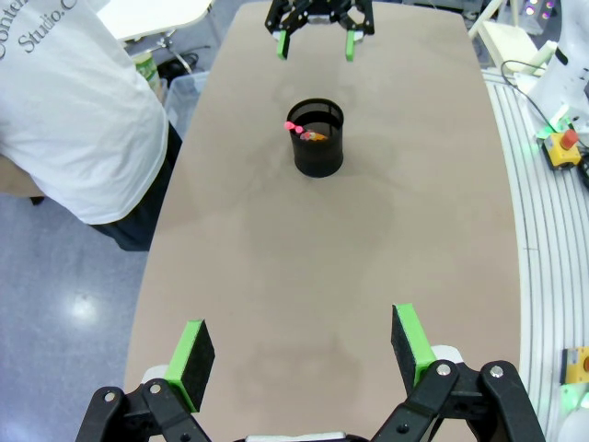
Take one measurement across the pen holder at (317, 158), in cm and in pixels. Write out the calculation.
True size ≈ 12.4 cm
Opposite edges: (315, 98), (315, 177)
Apparent size = 177 - 98 = 79 px
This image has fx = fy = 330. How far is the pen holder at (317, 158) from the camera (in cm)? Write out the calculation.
Distance from the camera = focal length × true size / apparent size = 330 × 12.4 / 79 = 51.8 cm
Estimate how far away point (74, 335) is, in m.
1.445
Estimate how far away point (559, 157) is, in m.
0.600
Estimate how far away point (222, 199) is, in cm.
54.3
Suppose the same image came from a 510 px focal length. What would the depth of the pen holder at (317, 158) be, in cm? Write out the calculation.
Distance from the camera = focal length × true size / apparent size = 510 × 12.4 / 79 = 80.1 cm
